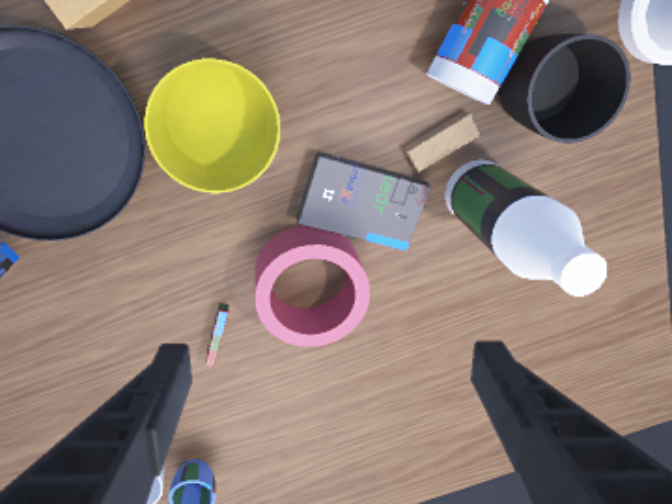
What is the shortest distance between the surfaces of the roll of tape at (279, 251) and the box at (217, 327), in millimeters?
31

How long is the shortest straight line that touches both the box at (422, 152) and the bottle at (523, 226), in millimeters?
22

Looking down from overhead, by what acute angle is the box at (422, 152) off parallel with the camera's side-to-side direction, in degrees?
30

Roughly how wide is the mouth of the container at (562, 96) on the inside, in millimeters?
75

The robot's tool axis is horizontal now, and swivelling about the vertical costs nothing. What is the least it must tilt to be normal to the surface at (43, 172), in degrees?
90

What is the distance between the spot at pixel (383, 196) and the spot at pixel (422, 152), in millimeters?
51

